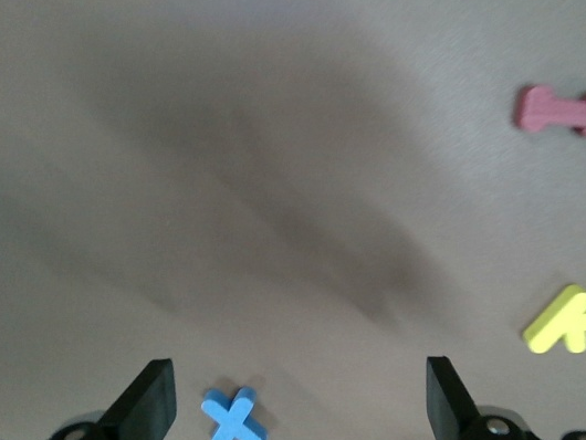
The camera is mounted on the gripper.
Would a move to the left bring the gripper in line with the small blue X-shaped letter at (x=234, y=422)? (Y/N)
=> Y.
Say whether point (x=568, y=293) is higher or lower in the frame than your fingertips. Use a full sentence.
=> In the frame, point (x=568, y=293) appears higher than the fingertips.
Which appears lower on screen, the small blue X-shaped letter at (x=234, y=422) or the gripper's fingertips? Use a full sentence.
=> The small blue X-shaped letter at (x=234, y=422) is lower in the image.
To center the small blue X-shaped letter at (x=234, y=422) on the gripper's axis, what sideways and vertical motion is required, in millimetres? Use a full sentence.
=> The in-plane displacement from the gripper axis to the small blue X-shaped letter at (x=234, y=422) amounts to 35mm left and 50mm down.
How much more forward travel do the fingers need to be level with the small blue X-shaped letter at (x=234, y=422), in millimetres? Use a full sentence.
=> The remaining forward travel before the fingers are even with the small blue X-shaped letter at (x=234, y=422) is 38mm.
